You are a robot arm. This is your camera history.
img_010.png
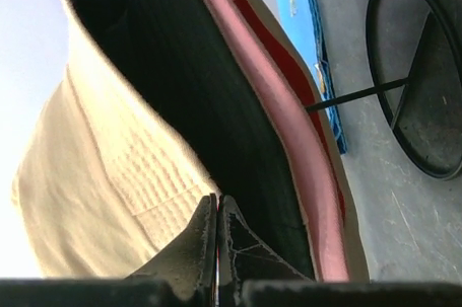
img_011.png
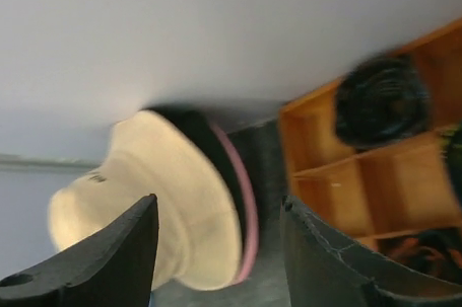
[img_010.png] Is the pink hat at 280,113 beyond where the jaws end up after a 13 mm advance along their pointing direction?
yep
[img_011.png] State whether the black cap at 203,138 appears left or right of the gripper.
Hmm, left.
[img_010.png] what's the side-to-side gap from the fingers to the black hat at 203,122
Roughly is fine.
6 mm to the left, roughly.
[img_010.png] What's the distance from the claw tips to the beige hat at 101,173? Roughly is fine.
roughly 81 mm
